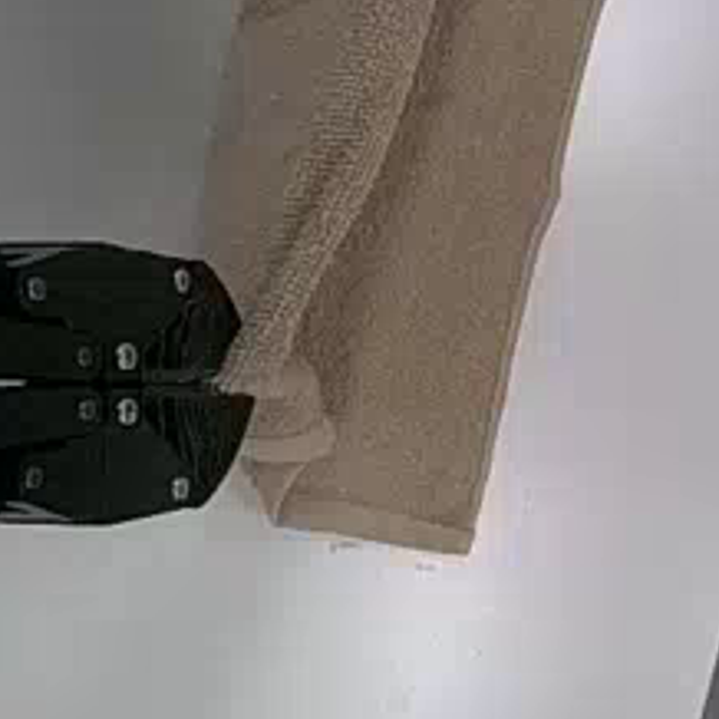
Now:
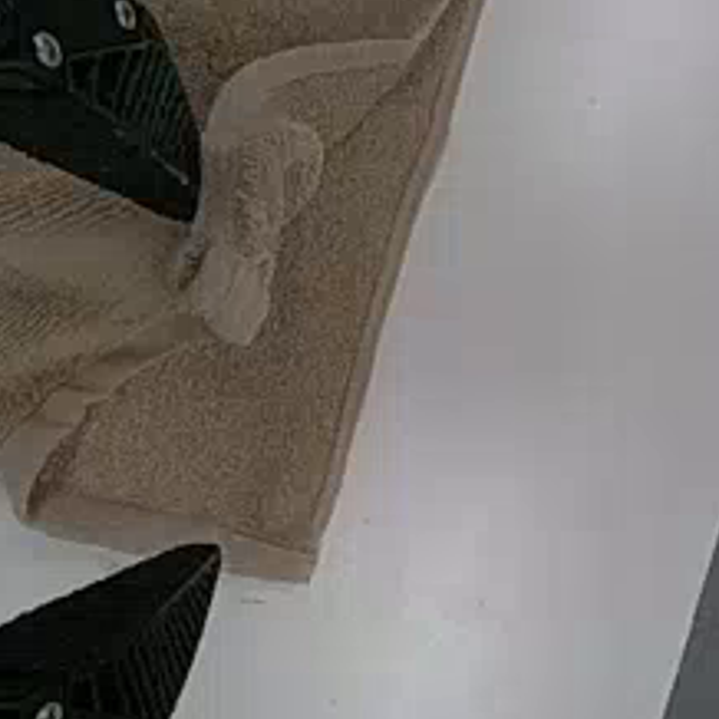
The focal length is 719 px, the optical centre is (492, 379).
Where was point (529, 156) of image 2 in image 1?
[614, 206]
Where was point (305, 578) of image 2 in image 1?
[464, 551]
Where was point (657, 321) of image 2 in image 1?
[709, 333]
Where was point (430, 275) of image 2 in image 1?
[545, 308]
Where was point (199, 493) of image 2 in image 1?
[393, 489]
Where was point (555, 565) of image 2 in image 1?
[637, 535]
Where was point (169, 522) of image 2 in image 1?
[374, 512]
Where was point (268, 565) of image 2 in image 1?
[439, 541]
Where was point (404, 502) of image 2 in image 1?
[529, 489]
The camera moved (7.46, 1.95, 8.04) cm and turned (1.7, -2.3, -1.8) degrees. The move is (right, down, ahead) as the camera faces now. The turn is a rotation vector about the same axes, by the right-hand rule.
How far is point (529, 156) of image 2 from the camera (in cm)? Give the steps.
Same point in image 1: (614, 206)
Lens distortion: small
Corrected for the turn = (614, 206) rotated by (-1.7, 2.3, 1.8) degrees = (648, 232)
Parallax in x = 648 - 529 = 119 px
Pixels from centre = 648 - 492 = 156 px
Depth = (focal length * move right - pixels from centre * move ahead) / parallax = (719 * 7.46 - 156 * 8.04) / 119 = (5363.74 - 1254.24) / 119 = 4109.5 / 119 = 34.5 cm
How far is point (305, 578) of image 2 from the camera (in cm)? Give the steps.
Same point in image 1: (464, 551)
Lens distortion: small
Corrected for the turn = (464, 551) rotated by (-1.7, 2.3, 1.8) degrees = (487, 573)
Parallax in x = 487 - 305 = 182 px
Pixels from centre = 487 - 492 = -5 px
Depth = (focal length * move right - pixels from centre * move ahead) / parallax = (719 * 7.46 - (-5) * 8.04) / 182 = (5363.74 - (-40.2)) / 182 = 5403.94 / 182 = 29.7 cm
